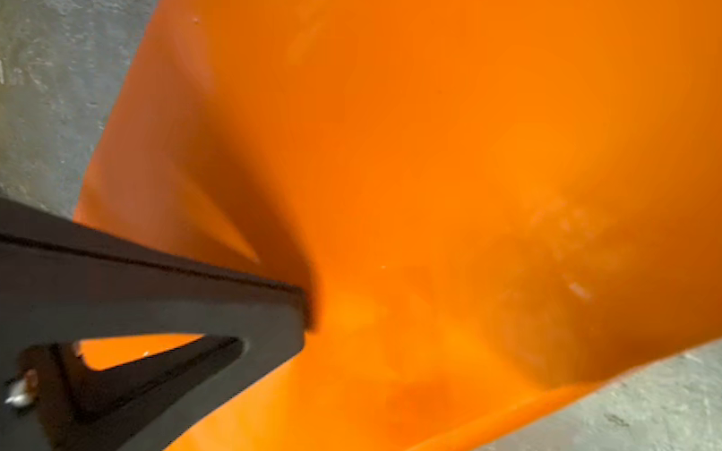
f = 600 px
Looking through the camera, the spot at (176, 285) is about 13.6 cm away.
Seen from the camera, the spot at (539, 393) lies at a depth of 11.8 cm.
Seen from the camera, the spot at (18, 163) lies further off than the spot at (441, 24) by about 31.6 cm.
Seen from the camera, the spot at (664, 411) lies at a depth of 17.8 cm.
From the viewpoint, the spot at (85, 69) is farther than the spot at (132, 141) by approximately 15.7 cm.
